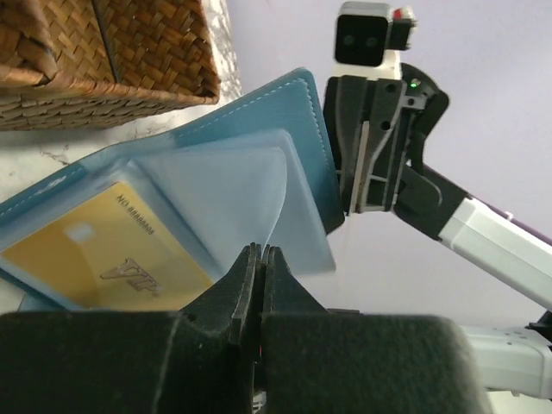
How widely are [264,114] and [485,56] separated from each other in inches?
22.99

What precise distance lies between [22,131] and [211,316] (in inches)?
6.19

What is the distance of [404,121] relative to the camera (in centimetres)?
27.8

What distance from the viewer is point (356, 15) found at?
0.838 feet

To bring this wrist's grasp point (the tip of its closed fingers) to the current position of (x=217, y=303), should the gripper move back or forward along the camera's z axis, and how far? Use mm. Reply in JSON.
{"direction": "back", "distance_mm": 65}

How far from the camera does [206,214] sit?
15.4 cm

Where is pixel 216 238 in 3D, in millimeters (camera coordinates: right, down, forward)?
(-29, 13, 160)

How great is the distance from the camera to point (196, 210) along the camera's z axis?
0.496ft

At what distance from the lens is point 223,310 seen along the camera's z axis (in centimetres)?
7.9

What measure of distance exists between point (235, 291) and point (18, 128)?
0.466 feet

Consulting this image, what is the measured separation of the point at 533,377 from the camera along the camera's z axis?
1.104 ft

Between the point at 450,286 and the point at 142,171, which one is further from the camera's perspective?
the point at 450,286

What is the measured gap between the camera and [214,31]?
0.505 meters

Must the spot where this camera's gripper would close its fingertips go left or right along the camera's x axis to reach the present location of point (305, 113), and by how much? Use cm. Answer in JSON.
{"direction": "right", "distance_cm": 2.0}

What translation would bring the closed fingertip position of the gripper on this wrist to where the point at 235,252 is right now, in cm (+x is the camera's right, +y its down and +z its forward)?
(-1.5, 0.1, 1.5)

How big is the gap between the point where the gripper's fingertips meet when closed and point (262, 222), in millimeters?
20

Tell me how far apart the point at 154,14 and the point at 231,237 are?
17.1 cm

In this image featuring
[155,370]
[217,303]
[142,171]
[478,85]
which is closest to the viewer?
[155,370]

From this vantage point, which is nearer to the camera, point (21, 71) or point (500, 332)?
point (21, 71)

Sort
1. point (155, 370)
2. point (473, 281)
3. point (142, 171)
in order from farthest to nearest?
point (473, 281) → point (142, 171) → point (155, 370)

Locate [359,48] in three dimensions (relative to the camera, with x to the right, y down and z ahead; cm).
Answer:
(6.5, -13.2, 27.2)

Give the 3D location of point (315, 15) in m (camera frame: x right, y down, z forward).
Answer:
(0.066, -0.357, 0.611)

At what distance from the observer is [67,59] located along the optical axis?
0.658ft

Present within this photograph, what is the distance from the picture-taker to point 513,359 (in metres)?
0.339

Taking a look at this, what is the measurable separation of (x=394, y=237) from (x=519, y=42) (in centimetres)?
38.7

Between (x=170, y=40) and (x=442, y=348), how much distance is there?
0.825 feet

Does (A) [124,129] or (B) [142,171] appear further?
(A) [124,129]
